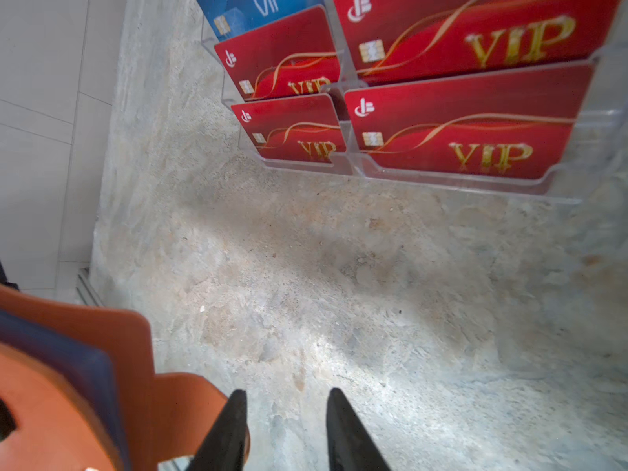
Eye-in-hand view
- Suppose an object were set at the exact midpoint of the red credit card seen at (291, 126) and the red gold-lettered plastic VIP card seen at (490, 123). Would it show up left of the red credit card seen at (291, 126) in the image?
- no
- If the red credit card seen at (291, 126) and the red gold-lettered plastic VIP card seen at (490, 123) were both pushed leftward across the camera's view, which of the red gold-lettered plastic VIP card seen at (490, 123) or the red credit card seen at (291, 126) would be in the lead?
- the red credit card
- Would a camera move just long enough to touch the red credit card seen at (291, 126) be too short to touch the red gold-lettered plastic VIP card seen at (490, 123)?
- no
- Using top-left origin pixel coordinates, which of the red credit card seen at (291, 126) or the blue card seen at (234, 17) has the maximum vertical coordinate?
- the red credit card
